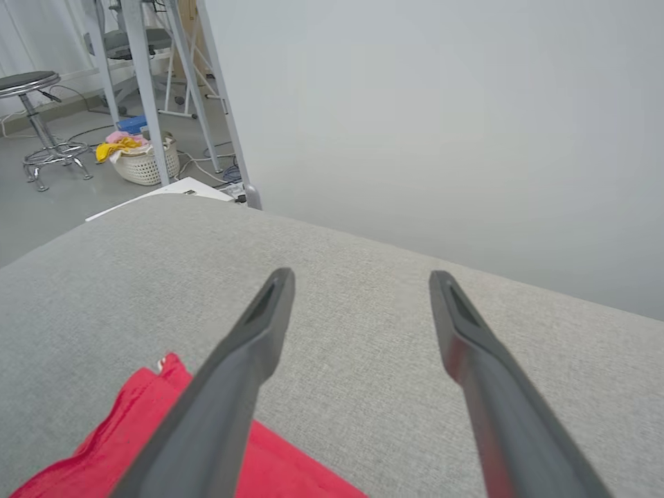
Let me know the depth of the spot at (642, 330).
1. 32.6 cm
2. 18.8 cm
1
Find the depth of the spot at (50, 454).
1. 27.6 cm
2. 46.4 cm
1
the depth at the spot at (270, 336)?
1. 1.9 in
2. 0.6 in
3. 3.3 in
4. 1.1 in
3
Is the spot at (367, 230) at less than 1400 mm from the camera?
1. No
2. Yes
2
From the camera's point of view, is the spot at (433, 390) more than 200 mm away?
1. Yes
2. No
1
